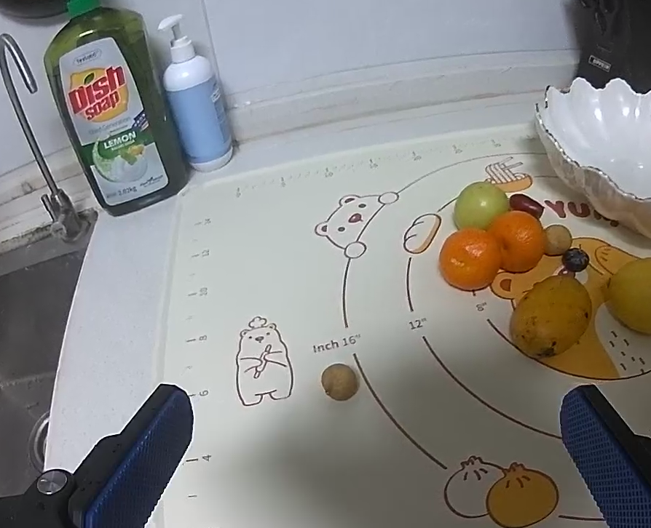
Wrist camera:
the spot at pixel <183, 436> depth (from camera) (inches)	4.2
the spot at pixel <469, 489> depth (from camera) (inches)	8.7
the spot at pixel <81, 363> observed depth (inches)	13.0
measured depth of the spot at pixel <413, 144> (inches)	19.7
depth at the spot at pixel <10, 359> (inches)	14.6
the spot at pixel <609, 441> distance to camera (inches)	2.9
